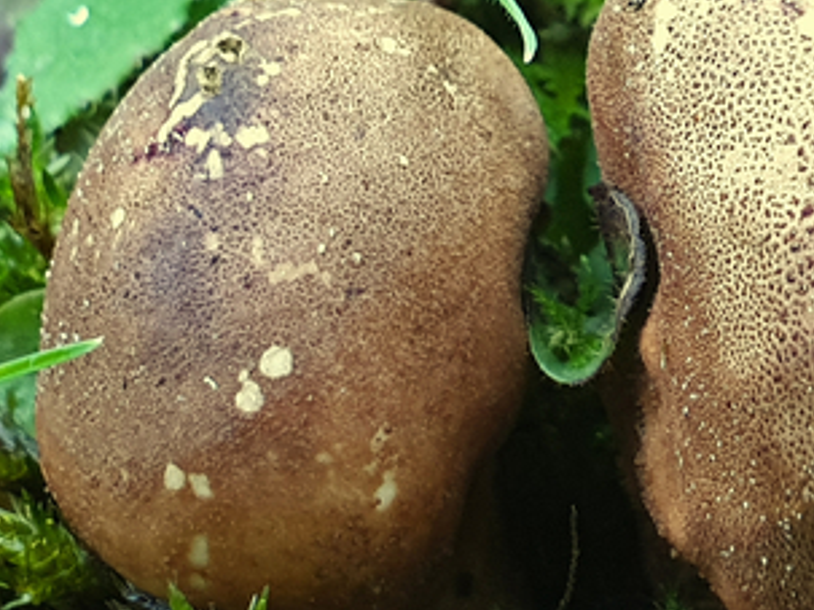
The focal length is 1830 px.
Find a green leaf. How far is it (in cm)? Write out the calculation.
Pixel: (597, 299)
Edges: (554, 380), (632, 205)
Size in pixels = sqrt((632 - 554)**2 + (380 - 205)**2) = 192 px
Physical size ~ 1.3 cm
Depth = focal length * physical size / size in pixels = 1830 * 1.3 / 192 = 12.4 cm
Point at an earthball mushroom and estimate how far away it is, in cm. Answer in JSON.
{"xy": [296, 305], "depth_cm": 11.4}
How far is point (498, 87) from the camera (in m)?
0.127
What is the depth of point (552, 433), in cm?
14.1
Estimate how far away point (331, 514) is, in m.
0.116
